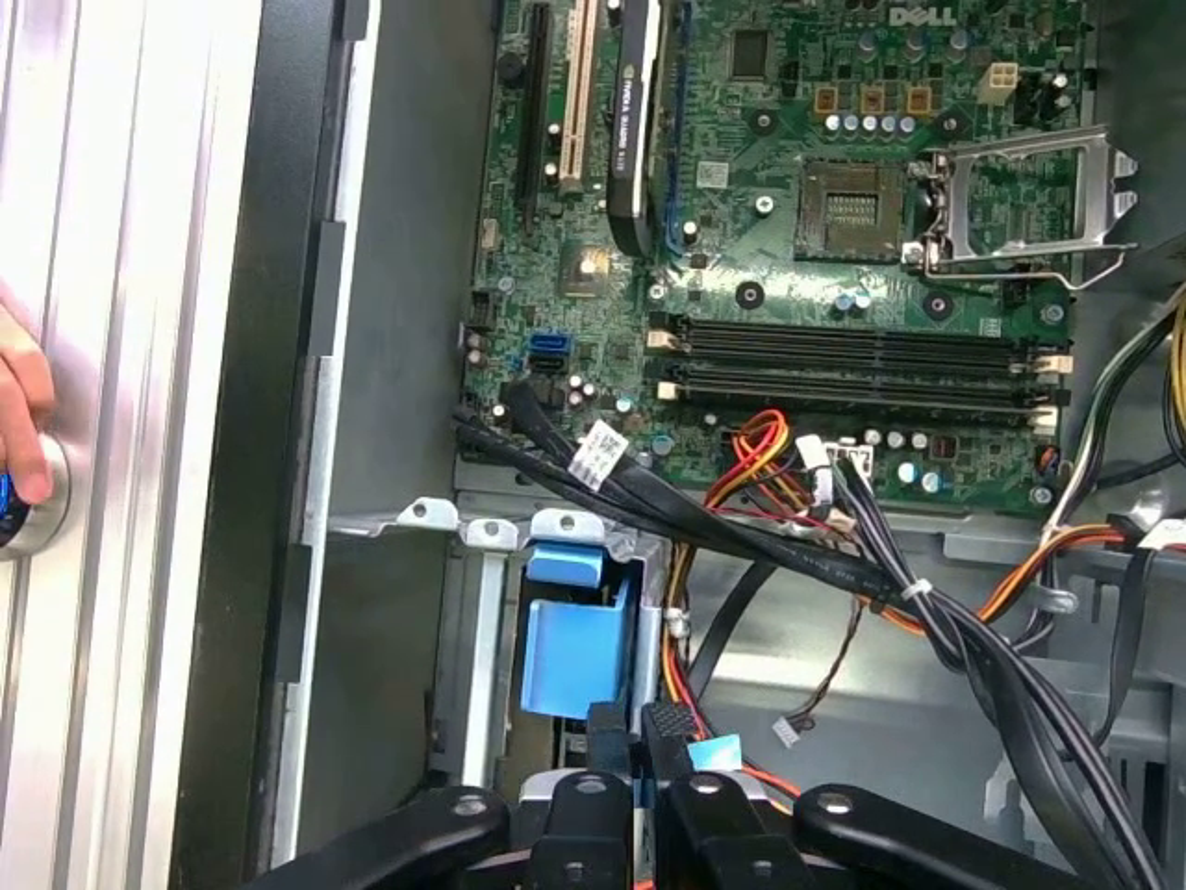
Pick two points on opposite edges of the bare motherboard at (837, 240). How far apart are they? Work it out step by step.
Real size ~ 23.9 cm
Edges: (480, 212), (1071, 259)
Size in pixels = sqrt((1071 - 480)**2 + (259 - 212)**2) = 593 px
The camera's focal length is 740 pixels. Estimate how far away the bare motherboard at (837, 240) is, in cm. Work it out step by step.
Depth = focal length * real size / size in pixels = 740 * 23.9 / 593 = 29.8 cm
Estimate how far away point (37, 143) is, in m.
0.382
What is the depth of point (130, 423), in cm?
36.9
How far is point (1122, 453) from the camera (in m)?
0.291
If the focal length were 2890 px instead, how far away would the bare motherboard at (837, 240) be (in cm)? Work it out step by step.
Depth = focal length * real size / size in pixels = 2890 * 23.9 / 593 = 116.5 cm
